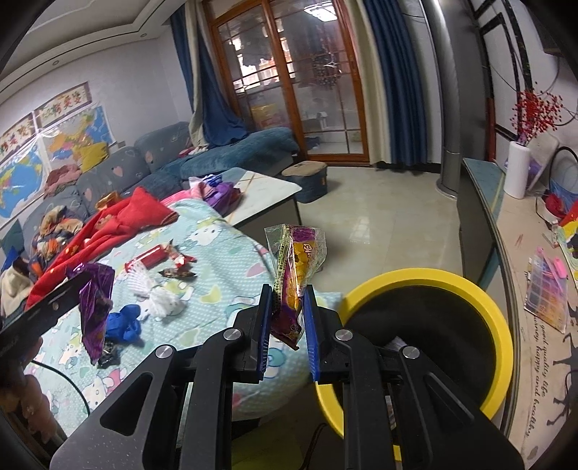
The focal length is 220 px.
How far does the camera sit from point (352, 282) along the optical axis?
0.97 metres

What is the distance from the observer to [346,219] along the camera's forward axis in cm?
137.0

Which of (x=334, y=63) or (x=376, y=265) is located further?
(x=334, y=63)

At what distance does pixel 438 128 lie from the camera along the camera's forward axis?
1377mm

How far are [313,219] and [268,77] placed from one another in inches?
72.71

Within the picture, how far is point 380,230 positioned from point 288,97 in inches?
69.91

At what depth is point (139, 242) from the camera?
19.46 inches

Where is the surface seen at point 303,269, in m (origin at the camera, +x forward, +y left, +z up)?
(0.125, -0.009, -0.018)

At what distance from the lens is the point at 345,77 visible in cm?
170.4

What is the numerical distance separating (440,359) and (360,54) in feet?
6.33

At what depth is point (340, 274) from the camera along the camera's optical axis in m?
1.02

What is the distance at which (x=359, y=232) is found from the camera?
1.24 metres

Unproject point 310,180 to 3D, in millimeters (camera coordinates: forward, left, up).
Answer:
(1537, -165, 408)

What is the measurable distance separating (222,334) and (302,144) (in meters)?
2.53

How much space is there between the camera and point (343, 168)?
209.8 centimetres

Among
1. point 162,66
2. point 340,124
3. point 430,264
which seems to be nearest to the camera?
point 430,264

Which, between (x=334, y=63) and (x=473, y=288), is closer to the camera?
(x=473, y=288)

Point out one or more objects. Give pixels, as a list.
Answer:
- clear snack bag [298, 260]
- yellow-rimmed bin [481, 293]
